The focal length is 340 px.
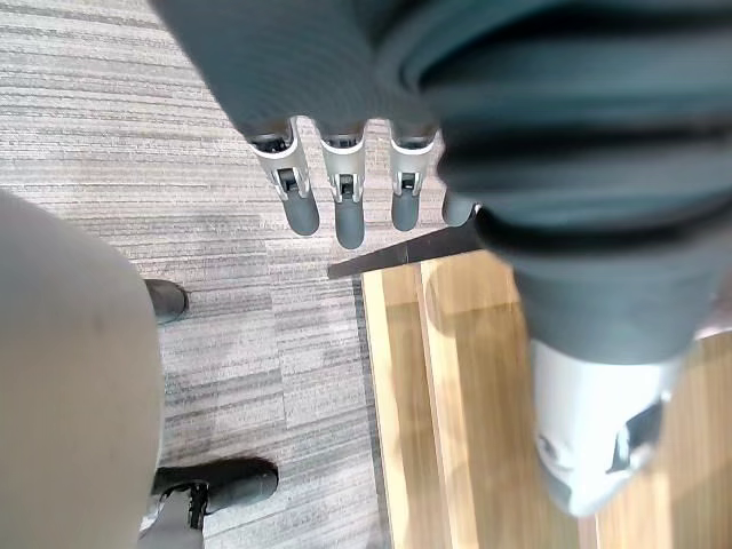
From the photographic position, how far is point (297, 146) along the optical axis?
131 mm

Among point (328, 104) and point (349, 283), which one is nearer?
point (328, 104)

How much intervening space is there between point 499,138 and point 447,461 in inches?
13.23

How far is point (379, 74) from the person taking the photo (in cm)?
6.7

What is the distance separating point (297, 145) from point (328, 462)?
22.46 inches

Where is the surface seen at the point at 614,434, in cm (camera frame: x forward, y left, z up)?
(6.9, -4.8, -3.0)

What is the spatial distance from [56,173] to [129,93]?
0.145 meters

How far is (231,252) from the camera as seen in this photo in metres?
0.521

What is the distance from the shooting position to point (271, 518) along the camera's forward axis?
53.5 centimetres

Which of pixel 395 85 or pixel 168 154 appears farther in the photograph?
pixel 168 154

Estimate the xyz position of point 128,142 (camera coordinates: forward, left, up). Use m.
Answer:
(0.475, 0.343, 0.196)

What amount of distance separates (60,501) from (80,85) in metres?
0.558

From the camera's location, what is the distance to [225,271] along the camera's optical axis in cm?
51.8

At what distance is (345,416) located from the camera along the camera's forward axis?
0.591m

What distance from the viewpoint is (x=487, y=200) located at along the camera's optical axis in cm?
6.1

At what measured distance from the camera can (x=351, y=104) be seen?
0.081 m

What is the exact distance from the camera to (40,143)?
1.438 feet

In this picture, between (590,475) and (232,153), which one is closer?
(590,475)

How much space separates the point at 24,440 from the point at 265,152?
0.415ft

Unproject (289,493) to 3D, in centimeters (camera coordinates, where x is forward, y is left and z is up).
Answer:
(54.8, 13.8, -33.5)

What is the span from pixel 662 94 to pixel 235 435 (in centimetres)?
59.3
